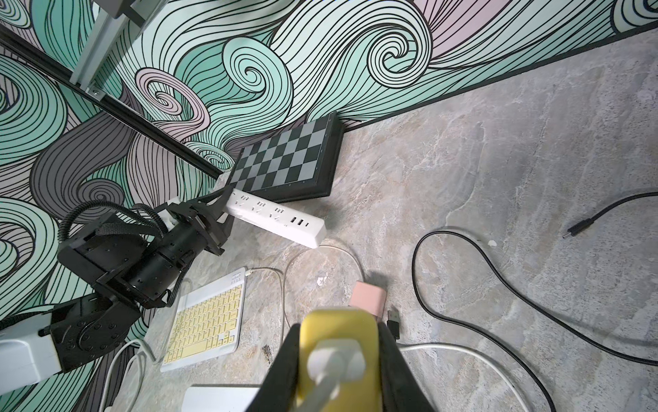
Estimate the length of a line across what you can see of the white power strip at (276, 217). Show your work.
Actual span ≈ 4.4 cm
Opposite edges: (271, 231), (281, 206)
Apparent span = √((281 - 271)² + (231 - 206)²) = 27 px
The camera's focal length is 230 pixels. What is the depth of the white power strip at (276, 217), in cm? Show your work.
Depth = focal length · actual span / apparent span = 230 · 4.4 / 27 = 37.5 cm
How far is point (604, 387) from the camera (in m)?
0.185
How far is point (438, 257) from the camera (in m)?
0.295
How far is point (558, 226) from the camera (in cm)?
24.4
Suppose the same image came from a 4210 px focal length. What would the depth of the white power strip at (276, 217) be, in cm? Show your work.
Depth = focal length · actual span / apparent span = 4210 · 4.4 / 27 = 686.1 cm
